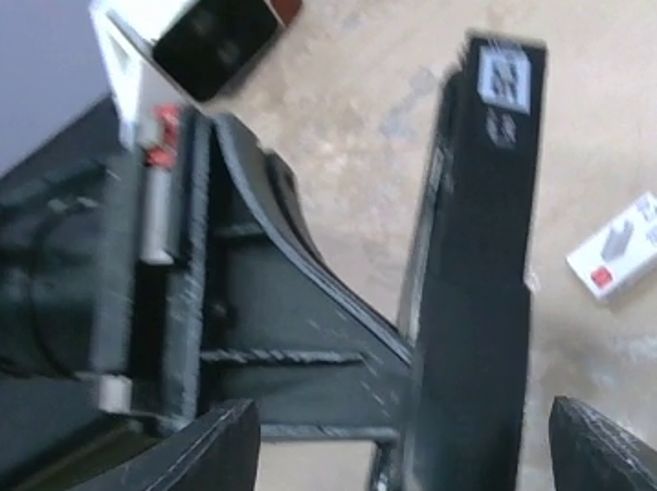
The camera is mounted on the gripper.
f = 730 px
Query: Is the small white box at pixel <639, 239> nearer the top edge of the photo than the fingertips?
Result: Yes.
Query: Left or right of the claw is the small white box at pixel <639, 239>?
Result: My answer: right.
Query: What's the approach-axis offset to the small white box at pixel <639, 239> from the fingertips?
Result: 17.9 centimetres more.
